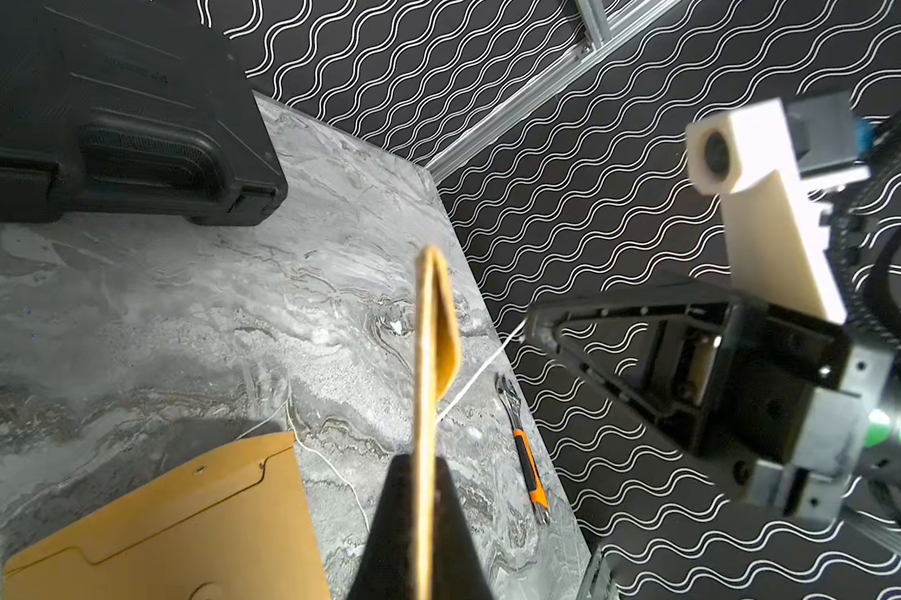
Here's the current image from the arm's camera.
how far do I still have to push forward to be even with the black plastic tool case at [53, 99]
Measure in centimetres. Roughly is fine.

19 centimetres

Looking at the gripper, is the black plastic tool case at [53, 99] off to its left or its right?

left

